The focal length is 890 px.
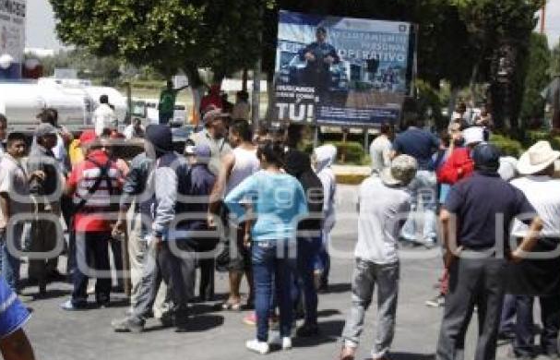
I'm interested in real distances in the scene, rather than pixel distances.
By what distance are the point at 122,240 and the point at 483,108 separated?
19.7 meters

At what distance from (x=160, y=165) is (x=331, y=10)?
56.3 feet

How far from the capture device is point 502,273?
6.34 metres

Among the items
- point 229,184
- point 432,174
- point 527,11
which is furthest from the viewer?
point 527,11

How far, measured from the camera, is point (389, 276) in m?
6.69

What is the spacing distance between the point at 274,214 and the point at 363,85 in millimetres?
14624

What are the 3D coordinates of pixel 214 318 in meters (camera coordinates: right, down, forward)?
(-0.62, 1.30, 8.41)

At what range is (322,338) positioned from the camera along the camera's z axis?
778 cm

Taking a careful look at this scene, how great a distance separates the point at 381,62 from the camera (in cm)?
2160

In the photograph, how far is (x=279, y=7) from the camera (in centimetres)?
2349

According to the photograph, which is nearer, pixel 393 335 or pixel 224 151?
pixel 393 335

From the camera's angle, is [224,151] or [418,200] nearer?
[224,151]

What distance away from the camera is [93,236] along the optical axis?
8477mm

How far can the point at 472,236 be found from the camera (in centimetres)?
629

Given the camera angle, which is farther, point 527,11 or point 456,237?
point 527,11

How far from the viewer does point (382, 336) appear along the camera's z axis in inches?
269

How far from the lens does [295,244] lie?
24.0 feet

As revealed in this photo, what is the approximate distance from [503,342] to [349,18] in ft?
50.6

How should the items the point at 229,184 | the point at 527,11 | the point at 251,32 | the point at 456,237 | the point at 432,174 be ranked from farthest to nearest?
the point at 527,11, the point at 251,32, the point at 432,174, the point at 229,184, the point at 456,237

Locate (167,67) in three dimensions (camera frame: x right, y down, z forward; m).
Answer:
(-2.72, -2.71, 21.66)

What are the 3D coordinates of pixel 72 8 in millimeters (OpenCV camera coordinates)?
(-4995, -4115, 21563)

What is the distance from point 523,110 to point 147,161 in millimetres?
30385

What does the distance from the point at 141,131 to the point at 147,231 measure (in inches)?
287
